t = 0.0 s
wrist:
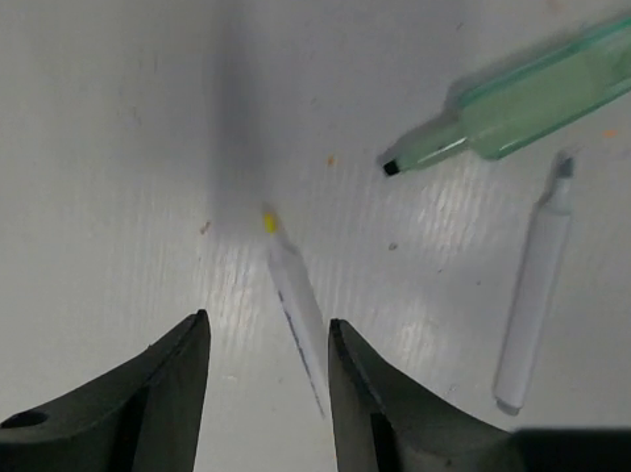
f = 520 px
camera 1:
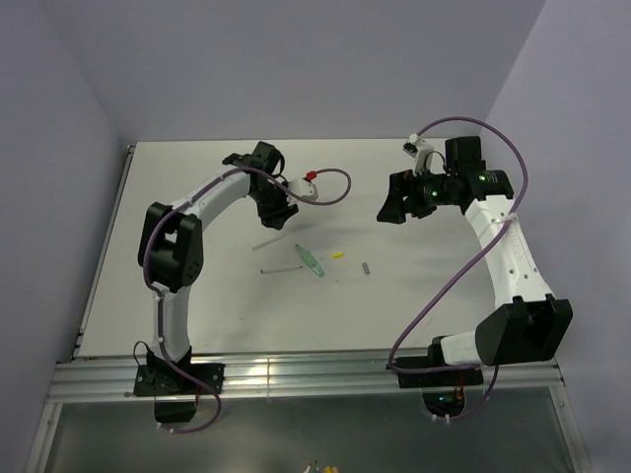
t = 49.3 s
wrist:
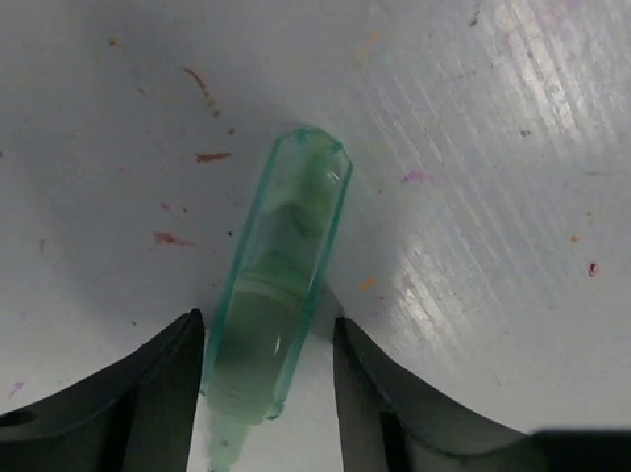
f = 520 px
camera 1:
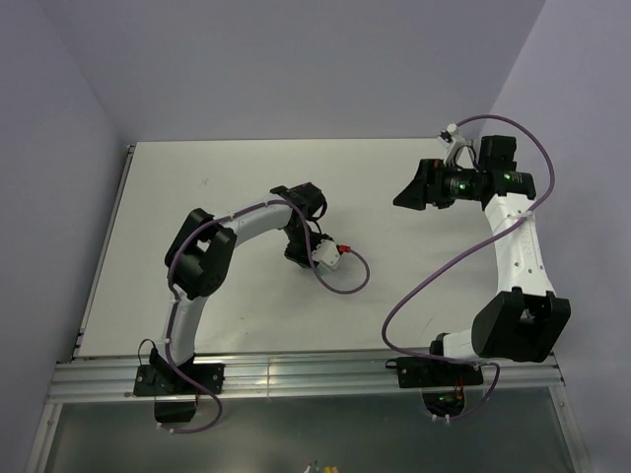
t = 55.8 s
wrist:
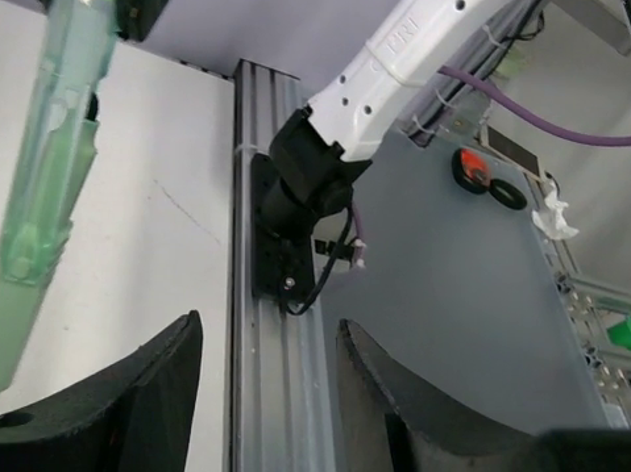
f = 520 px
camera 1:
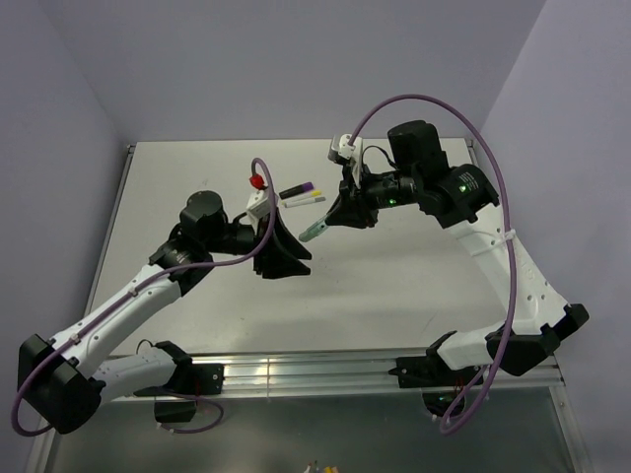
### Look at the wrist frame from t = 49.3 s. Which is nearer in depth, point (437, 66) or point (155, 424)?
point (155, 424)

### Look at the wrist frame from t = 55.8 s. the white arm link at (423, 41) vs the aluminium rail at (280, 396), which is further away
the aluminium rail

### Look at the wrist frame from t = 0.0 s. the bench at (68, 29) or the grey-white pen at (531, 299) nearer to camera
the bench

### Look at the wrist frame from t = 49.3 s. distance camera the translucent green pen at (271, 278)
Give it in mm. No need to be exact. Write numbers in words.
one hundred thirty millimetres

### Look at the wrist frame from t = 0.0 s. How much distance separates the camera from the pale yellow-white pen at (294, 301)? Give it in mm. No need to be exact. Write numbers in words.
two hundred sixteen millimetres

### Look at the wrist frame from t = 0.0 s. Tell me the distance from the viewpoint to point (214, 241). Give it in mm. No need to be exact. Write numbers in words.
two hundred seven millimetres

